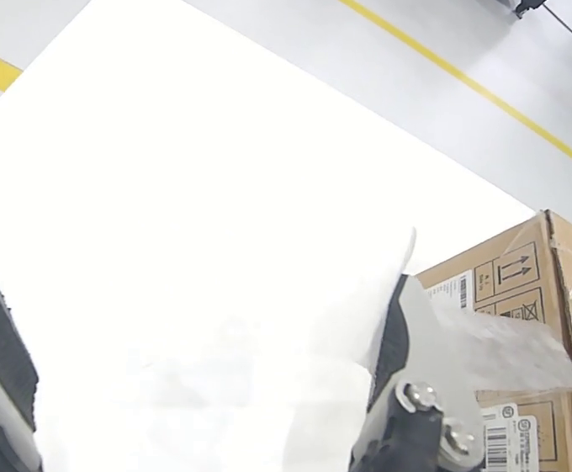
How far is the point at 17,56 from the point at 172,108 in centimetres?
99.9

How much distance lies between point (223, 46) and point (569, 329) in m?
0.45

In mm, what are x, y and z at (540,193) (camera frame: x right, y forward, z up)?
(1255, 2295, 210)

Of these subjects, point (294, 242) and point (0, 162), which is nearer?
point (0, 162)

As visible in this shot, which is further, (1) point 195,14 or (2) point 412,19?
(2) point 412,19

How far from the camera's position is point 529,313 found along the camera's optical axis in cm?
29.2

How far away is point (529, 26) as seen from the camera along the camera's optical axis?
3570 millimetres

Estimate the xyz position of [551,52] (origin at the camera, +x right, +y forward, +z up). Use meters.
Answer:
(2.010, 3.518, 1.399)

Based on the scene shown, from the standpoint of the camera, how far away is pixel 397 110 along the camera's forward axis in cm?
195.6

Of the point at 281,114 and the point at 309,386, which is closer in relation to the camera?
the point at 309,386

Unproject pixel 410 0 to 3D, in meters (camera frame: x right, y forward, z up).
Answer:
(0.727, 2.632, 1.401)

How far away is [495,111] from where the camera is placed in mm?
2475

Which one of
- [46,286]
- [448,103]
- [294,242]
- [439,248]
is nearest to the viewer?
[46,286]

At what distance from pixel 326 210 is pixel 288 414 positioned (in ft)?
0.71

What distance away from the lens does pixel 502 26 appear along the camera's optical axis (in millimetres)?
3225

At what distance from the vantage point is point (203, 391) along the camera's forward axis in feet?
0.97

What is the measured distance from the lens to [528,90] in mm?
2881

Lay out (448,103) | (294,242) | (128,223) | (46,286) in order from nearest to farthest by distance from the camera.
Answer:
(46,286)
(128,223)
(294,242)
(448,103)

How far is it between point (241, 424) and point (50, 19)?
4.640ft

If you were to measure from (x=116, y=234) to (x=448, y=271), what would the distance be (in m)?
0.29

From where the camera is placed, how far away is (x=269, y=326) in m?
0.35

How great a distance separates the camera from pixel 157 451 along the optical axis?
0.26m

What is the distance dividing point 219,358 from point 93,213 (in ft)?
0.53
